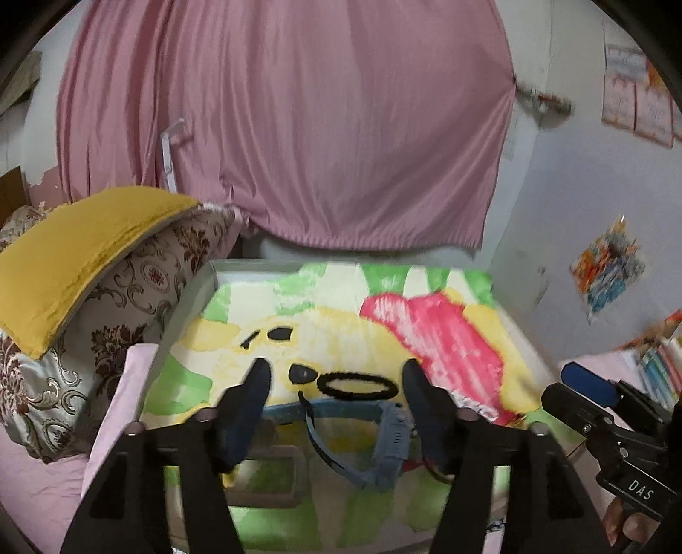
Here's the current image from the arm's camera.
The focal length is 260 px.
Depth to the tray @ 239,266, please. Tell me briefly. It may not be in the frame, in which case answer 'unknown'.
Answer: The tray @ 239,266 lies at roughly 253mm from the camera.
Camera-to-pixel 463,139 range? Tell me briefly.
Answer: Pixel 463,139 lies at roughly 903mm from the camera.
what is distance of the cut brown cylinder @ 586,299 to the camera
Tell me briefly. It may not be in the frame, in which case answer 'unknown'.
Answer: unknown
Give the pixel coordinates of the pink curtain. It may not be in the frame, in which case answer 'unknown'.
Answer: 298,127
Could you estimate how far pixel 469,230 is from the camera? Tell me briefly.
Answer: The camera is separated from pixel 469,230 by 1198mm.
